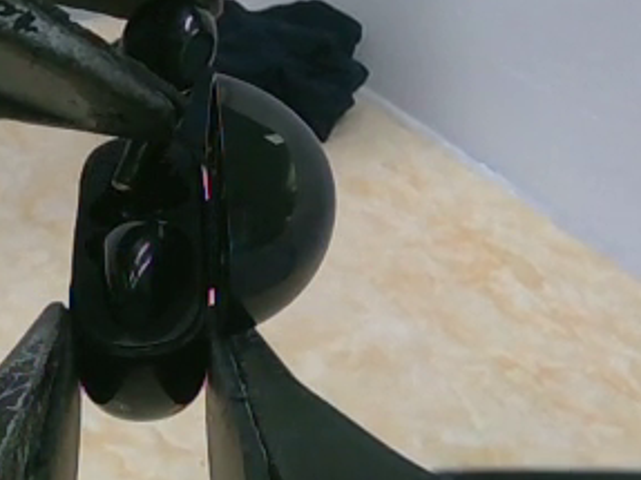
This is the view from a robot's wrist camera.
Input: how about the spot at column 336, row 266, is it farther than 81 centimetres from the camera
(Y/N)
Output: N
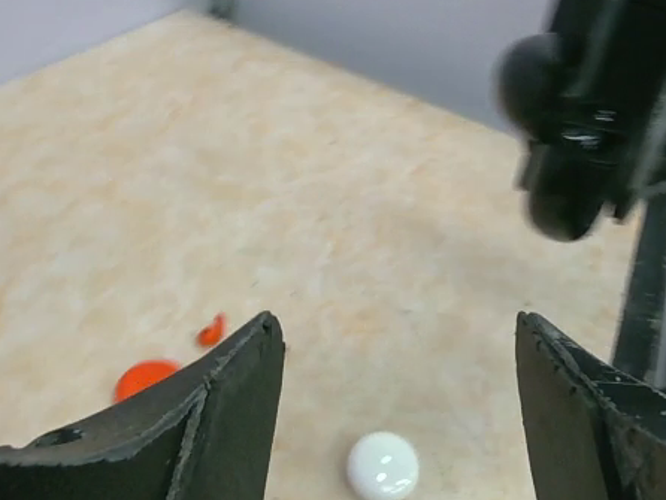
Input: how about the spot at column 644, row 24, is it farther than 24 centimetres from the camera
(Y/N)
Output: N
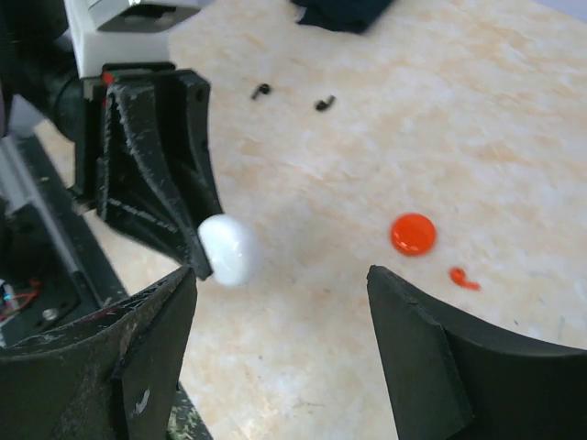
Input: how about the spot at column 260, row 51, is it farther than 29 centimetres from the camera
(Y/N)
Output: Y
